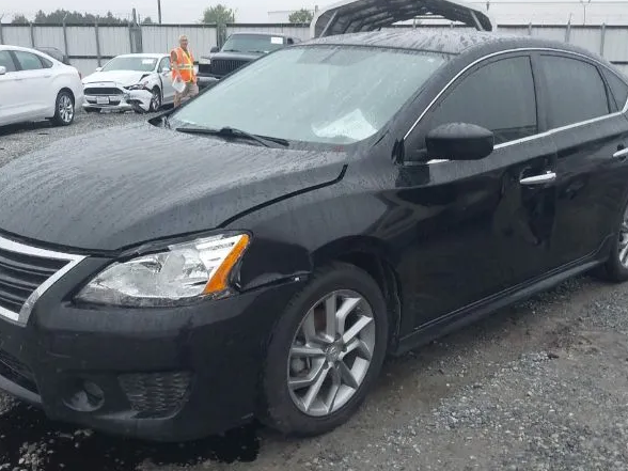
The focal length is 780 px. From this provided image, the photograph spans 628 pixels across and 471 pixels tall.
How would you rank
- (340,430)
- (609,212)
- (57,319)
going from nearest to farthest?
(57,319) → (340,430) → (609,212)

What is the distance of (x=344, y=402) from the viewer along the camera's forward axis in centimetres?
343

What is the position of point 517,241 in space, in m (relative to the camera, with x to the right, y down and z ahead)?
(1.10, 0.03, 4.18)

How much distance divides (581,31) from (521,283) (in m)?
22.4

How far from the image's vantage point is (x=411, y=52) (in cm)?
416

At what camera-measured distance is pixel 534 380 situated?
3967 millimetres

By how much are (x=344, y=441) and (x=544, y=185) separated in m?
1.86

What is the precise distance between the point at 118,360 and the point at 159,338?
0.17 meters

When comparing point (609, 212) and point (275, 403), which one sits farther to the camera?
point (609, 212)

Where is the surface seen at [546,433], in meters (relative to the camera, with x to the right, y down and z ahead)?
(1.03, 0.88, 3.44)

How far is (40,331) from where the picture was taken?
287cm

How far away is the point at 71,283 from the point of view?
2.86 metres

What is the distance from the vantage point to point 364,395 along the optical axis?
355 centimetres

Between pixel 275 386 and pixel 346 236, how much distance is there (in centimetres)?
67

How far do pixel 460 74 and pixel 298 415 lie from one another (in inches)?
74.9

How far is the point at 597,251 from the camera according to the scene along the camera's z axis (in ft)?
16.5

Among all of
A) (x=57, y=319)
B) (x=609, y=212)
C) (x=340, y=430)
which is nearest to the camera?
(x=57, y=319)

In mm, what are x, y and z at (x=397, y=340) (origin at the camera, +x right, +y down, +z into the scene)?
(392, 489, 3643)

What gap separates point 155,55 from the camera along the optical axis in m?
18.6

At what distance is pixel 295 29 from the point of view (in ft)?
82.6

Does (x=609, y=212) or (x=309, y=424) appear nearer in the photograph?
(x=309, y=424)

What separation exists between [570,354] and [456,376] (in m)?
0.77
